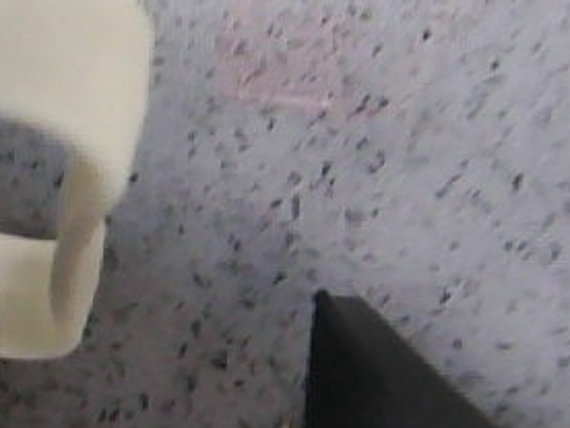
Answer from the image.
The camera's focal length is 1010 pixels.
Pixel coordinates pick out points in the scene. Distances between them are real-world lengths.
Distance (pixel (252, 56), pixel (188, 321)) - 5.5 centimetres
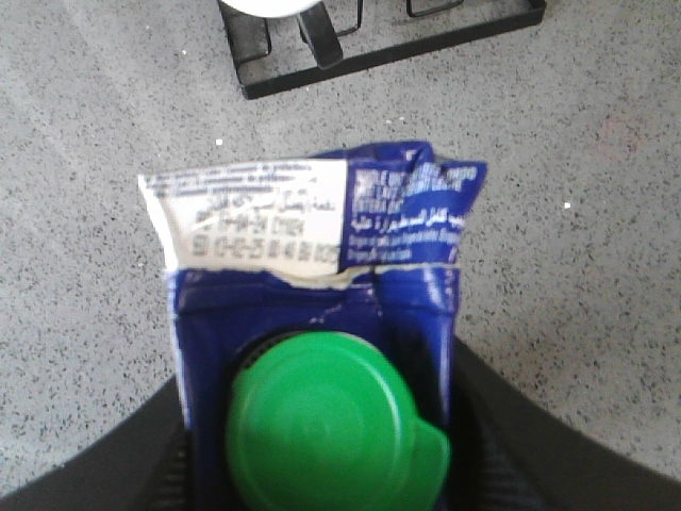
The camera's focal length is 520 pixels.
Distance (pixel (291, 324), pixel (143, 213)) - 27.6 centimetres
